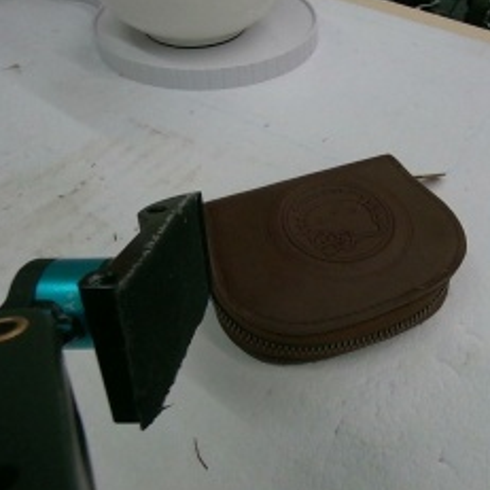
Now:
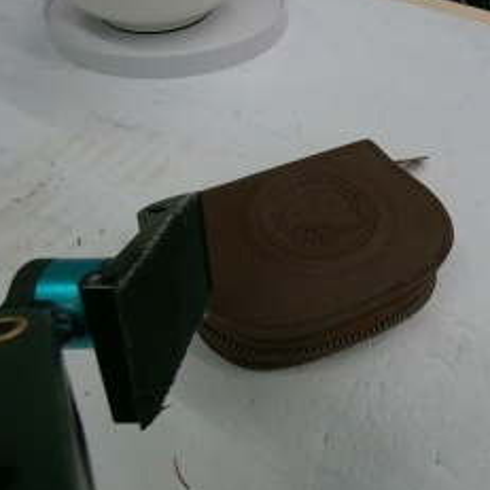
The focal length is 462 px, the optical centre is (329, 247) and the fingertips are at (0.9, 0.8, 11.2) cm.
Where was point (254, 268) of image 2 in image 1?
[277, 268]
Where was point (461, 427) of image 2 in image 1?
[465, 429]
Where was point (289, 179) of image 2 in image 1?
[313, 188]
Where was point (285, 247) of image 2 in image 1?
[307, 250]
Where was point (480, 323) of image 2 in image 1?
[489, 333]
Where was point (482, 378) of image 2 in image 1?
[488, 384]
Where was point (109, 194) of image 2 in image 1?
[144, 194]
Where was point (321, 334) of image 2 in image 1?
[336, 332]
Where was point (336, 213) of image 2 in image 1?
[356, 221]
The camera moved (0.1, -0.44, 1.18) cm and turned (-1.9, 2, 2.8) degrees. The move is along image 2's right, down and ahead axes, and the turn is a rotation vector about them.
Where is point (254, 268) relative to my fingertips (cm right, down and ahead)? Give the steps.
In image 1: (277, 268)
Lens distortion: small
Without the rotation = (277, 268) rotated by (1.9, -2, -2.8) degrees = (261, 256)
Shift in y = 256 - 268 = -12 px
Pixels from centre = 256 - 247 = 9 px
Depth = (focal length * move down - pixels from centre * move ahead) / shift = (462 * (-0.44) - 9 * 1.18) / (-12) = (-203.28 - 10.62) / (-12) = -213.9 / (-12) = 17.8 cm
Right of the camera = (x - centre x) * depth / focal length = (254 - 329) * 17.8 / 462 = -2.9 cm
Down from the camera = (y - centre y) * depth / focal length = (268 - 247) * 17.8 / 462 = 0.8 cm
Offset = (right, down, depth) - fingertips = (-2.9, 0.8, 17.8) - (0.9, 0.8, 11.2) = (-3.8, 0.0, 6.6) cm
Between the fingers? no
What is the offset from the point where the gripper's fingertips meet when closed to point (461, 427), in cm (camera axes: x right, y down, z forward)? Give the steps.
In image 1: (465, 429)
Lens distortion: small
Without the rotation = (465, 429) rotated by (1.9, -2, -2.8) degrees = (454, 404)
Shift in y = 404 - 427 = -23 px
Pixels from centre = 404 - 247 = 157 px
Depth = (focal length * move down - pixels from centre * move ahead) / shift = (462 * (-0.44) - 157 * 1.18) / (-23) = (-203.28 - 185.26) / (-23) = -388.54 / (-23) = 16.9 cm
Right of the camera = (x - centre x) * depth / focal length = (461 - 329) * 16.9 / 462 = 4.8 cm
Down from the camera = (y - centre y) * depth / focal length = (427 - 247) * 16.9 / 462 = 6.6 cm
Offset = (right, down, depth) - fingertips = (4.8, 6.6, 16.9) - (0.9, 0.8, 11.2) = (3.9, 5.8, 5.7) cm
Between the fingers? no
